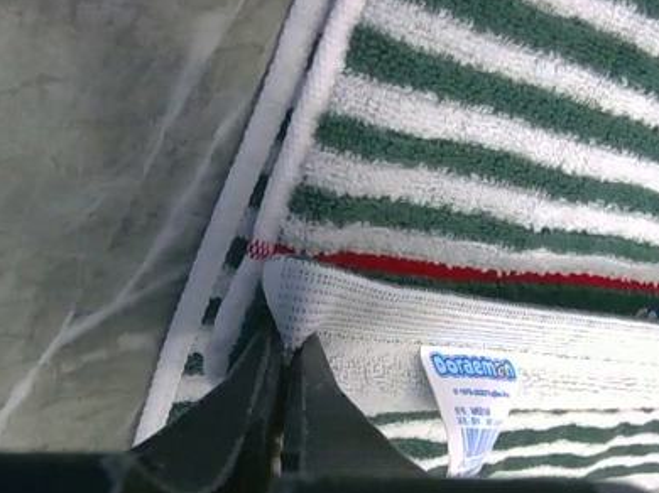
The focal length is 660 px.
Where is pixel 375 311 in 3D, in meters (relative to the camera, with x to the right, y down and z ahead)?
(0.011, 0.016, 0.161)

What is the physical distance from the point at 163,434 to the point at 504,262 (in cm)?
13.3

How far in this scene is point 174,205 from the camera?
140mm

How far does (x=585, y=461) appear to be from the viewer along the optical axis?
0.311 metres

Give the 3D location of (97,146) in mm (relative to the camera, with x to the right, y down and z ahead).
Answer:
(-44, -19, 126)

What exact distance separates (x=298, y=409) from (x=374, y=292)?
0.060 m

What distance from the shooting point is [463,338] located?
0.183m

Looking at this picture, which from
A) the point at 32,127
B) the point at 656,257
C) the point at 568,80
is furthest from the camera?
the point at 656,257

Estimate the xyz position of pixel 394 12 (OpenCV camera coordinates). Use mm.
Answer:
(13, -47, 135)

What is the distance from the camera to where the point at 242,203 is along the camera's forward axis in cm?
14.5

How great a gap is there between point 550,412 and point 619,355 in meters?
0.041

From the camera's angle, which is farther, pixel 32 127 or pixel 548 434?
pixel 548 434

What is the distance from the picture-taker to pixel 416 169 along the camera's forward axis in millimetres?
160

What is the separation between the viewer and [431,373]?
183 mm

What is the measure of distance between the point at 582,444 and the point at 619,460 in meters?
0.053

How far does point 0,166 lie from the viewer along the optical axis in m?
0.119

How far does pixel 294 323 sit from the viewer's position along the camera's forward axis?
14.8 centimetres

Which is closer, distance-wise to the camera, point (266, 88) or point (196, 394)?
point (266, 88)

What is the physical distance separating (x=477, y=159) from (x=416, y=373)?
6.3cm

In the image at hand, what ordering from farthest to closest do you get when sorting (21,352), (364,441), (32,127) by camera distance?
(21,352), (32,127), (364,441)

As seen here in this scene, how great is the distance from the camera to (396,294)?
0.519ft

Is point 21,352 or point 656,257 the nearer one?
point 21,352

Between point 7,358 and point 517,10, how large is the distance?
0.444 ft
